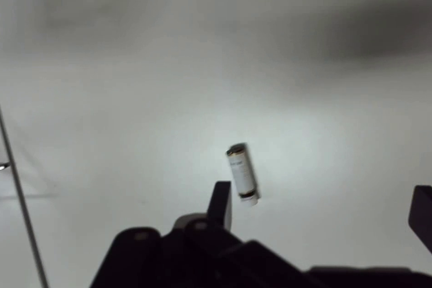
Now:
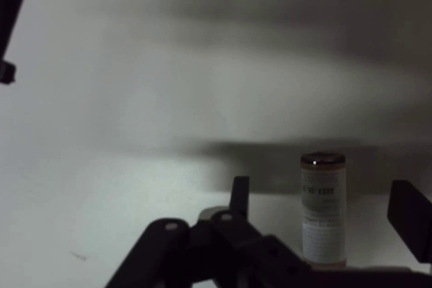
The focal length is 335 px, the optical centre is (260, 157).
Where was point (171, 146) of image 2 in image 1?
[168, 153]
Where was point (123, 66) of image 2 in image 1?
[144, 122]
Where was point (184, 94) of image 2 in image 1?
[170, 130]
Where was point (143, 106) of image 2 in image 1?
[154, 137]
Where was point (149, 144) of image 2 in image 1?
[159, 153]
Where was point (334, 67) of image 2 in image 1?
[229, 110]
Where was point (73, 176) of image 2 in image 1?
[132, 170]
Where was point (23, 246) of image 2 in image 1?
[117, 201]
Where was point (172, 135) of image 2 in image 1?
[168, 148]
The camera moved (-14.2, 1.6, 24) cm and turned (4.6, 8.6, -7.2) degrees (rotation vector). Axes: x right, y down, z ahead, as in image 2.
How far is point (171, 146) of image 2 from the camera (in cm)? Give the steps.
Match in image 1: (168, 153)
Lens distortion: small
With the camera's turn undone = (168, 153) rotated by (-4.6, -8.6, 7.2) degrees = (111, 165)
Disparity in x = 111 - 171 = -60 px
Pixels from centre = 111 - 260 = -149 px
Depth = (focal length * move right - pixels from centre * move ahead) / disparity = (335 * (-14.2) - (-149) * 24) / (-60) = (-4757 - (-3576)) / (-60) = -1181 / (-60) = 19.7 cm
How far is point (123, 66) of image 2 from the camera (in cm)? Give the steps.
Match in image 1: (144, 122)
Lens distortion: small
With the camera's turn undone = (144, 122) rotated by (-4.6, -8.6, 7.2) degrees = (89, 129)
Disparity in y = 129 - 66 = 63 px
Pixels from centre = 129 - 157 = -28 px
Depth = (focal length * move down - pixels from centre * move ahead) / disparity = (335 * 1.6 - (-28) * 24) / 63 = (536 - (-672)) / 63 = 1208 / 63 = 19.2 cm
